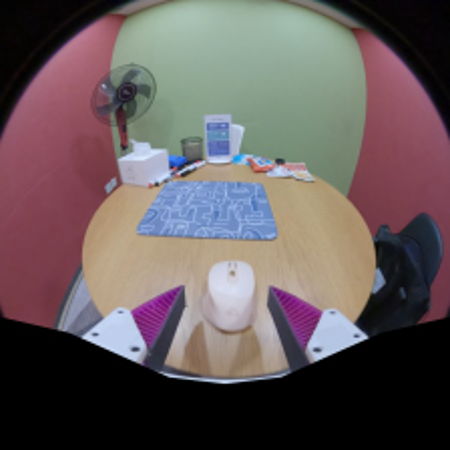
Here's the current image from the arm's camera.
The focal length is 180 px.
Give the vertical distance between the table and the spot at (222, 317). Approx. 1.0 inches
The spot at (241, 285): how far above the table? Approx. 1.5 inches
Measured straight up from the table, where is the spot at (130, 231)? Approx. 0.0 inches
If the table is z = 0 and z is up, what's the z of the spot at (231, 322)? Approx. 0.8 inches
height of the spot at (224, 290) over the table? Approx. 1.7 inches
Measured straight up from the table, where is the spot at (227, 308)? Approx. 1.4 inches
